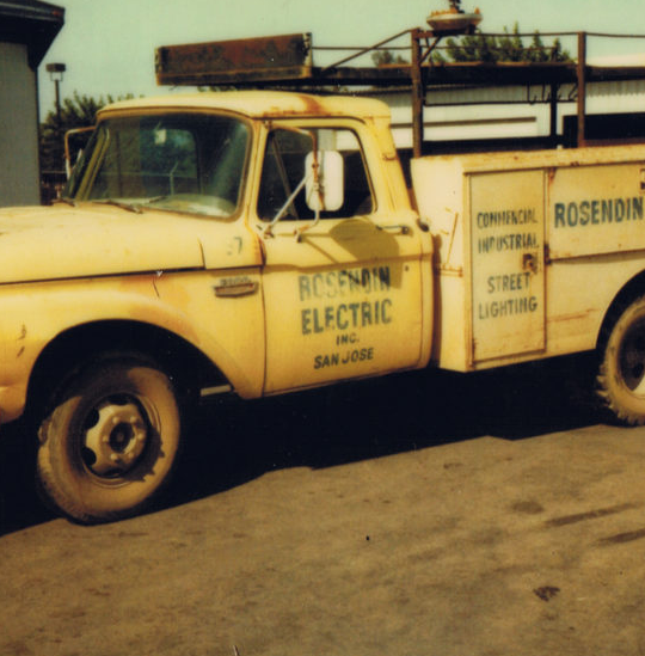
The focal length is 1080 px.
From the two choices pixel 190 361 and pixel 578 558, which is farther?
pixel 190 361

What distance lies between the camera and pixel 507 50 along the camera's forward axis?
36554mm

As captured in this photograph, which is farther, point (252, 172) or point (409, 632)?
point (252, 172)

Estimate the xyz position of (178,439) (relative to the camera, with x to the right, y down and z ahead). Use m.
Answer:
(-0.75, 0.58, 5.61)

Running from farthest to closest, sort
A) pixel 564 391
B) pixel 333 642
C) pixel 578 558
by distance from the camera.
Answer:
1. pixel 564 391
2. pixel 578 558
3. pixel 333 642

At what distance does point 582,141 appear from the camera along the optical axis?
7525mm

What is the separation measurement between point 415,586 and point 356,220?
2.26 metres

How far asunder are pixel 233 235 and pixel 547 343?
7.33 feet

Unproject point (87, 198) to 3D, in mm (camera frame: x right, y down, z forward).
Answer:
(-1371, -754, 6296)

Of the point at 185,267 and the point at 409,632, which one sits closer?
the point at 409,632

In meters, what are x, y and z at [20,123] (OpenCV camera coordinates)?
(-4.40, -2.98, 15.71)

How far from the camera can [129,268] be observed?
5.21 m

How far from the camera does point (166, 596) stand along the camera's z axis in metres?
4.50

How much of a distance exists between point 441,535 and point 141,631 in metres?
1.64

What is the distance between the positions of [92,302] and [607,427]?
151 inches

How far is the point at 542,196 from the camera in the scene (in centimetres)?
652

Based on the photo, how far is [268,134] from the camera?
5.78m

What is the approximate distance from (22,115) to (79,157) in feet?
32.0

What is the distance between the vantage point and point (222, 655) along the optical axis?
12.9 feet

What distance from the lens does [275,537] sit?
5.23 metres

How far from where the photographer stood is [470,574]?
4699mm

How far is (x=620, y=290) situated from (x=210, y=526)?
11.0 ft

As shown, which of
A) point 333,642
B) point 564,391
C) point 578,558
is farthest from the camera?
point 564,391
